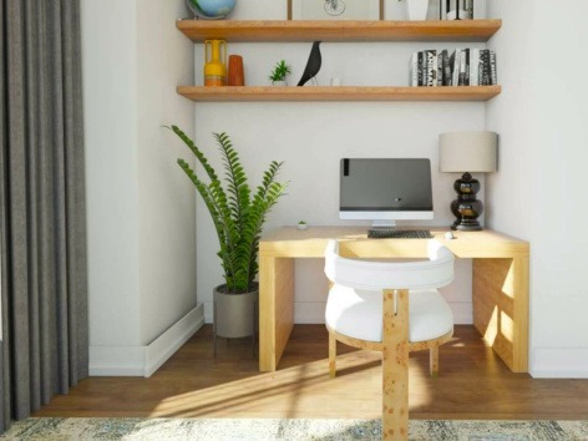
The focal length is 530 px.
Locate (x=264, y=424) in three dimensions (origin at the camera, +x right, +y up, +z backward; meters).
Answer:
(-0.11, -0.80, -2.13)

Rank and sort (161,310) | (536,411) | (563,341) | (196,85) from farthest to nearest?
(196,85) > (161,310) > (563,341) > (536,411)

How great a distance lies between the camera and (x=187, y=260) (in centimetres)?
345

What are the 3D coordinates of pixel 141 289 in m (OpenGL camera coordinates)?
(-0.75, -0.34, -2.74)

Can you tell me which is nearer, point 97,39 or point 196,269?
point 97,39

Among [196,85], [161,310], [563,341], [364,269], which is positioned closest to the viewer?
[364,269]

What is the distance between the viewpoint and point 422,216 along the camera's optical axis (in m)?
3.11

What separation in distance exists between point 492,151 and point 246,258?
5.06 feet

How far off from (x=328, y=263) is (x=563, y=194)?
1.34m

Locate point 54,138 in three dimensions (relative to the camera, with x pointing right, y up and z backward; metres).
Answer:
(-1.02, 0.35, -2.41)

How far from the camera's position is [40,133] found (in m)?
2.28

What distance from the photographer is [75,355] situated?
8.40 ft

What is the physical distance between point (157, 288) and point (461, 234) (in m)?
1.68

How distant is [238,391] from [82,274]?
0.92m

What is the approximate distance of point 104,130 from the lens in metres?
2.68

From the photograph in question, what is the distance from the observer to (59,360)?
8.12 ft

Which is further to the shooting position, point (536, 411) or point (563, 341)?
point (563, 341)

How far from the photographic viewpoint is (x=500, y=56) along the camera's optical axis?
3009mm

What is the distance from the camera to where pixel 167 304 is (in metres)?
3.09

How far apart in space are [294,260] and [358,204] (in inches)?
24.8

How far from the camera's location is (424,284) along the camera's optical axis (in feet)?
5.55

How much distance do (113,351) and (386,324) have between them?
61.9 inches

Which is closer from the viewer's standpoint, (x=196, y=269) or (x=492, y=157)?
(x=492, y=157)
